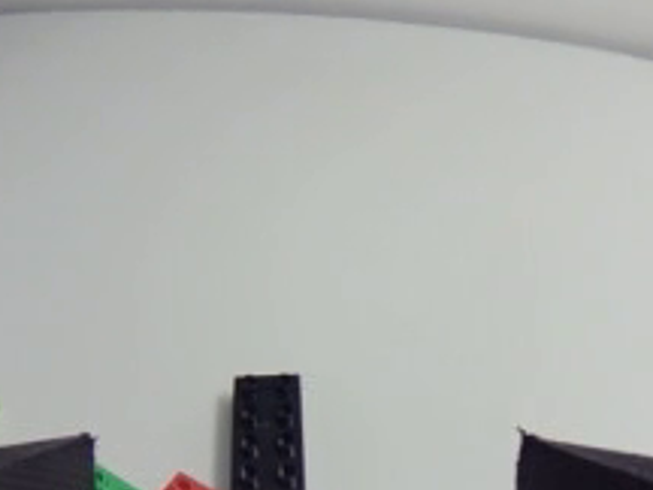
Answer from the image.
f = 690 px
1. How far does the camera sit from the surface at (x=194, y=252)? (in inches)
16.2 inches from the camera.
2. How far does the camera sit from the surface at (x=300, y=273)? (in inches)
15.6 inches from the camera.
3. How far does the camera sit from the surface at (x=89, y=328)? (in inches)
14.3 inches from the camera.
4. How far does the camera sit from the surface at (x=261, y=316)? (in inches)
14.6 inches from the camera.
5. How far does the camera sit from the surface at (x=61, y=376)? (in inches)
13.3 inches from the camera.
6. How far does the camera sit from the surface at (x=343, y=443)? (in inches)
12.3 inches from the camera.
